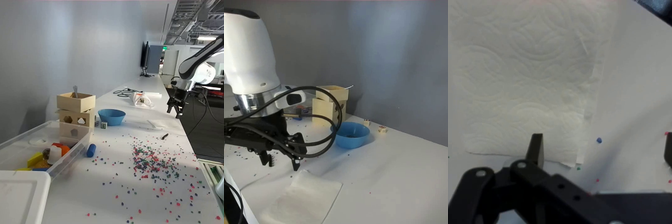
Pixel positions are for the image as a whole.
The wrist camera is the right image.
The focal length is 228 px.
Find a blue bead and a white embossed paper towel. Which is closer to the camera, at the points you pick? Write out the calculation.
Blue bead: pixel (599, 140), depth ≈ 26.3 cm
White embossed paper towel: pixel (530, 78), depth ≈ 23.0 cm
Depths: 23.0 < 26.3
Answer: white embossed paper towel
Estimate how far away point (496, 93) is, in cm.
24.1
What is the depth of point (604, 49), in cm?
21.3
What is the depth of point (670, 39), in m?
0.206
